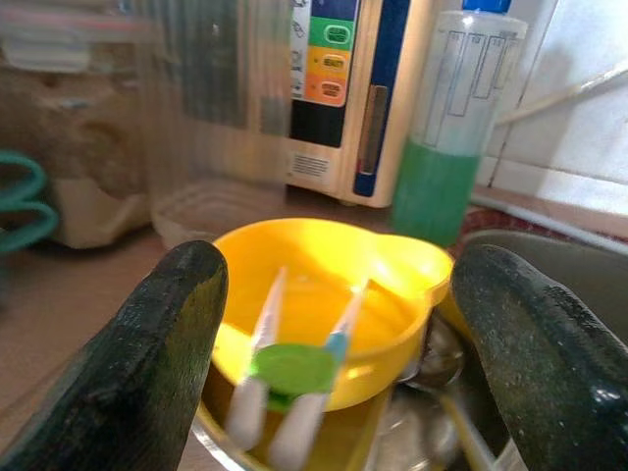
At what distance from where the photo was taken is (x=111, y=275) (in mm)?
243

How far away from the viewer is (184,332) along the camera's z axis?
7.2 cm

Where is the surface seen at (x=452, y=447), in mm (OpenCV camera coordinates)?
(55, 87, 160)

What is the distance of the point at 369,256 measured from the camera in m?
0.22

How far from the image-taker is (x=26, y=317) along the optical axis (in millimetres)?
206

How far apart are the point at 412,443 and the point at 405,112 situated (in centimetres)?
21.5

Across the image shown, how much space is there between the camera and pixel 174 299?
2.79 inches

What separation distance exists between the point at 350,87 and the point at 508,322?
0.24 m

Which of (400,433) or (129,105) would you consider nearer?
(400,433)

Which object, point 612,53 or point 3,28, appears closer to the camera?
point 3,28

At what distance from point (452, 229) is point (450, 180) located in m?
0.05

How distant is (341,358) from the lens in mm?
131

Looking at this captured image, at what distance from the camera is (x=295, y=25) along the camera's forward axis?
27.8cm

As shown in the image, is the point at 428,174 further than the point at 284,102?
Yes

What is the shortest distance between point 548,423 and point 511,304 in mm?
21

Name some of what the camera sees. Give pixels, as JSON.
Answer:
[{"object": "green-and-white utensil", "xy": [285, 378]}]

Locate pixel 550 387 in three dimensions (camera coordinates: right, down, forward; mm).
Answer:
(38, 25, 64)

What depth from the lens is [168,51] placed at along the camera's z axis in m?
0.20
